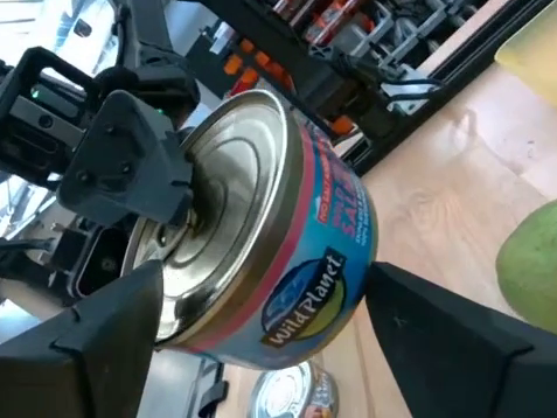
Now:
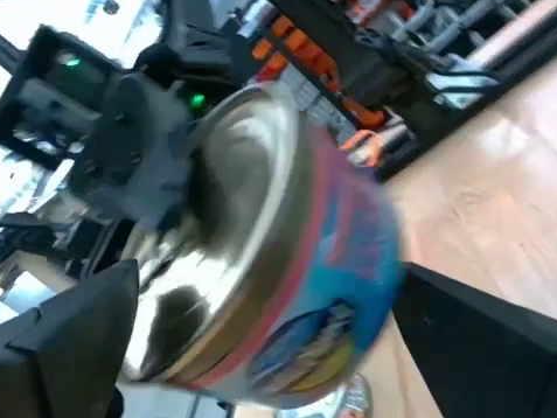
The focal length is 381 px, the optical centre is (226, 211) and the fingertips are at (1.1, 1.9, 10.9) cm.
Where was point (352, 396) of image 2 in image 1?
[317, 393]
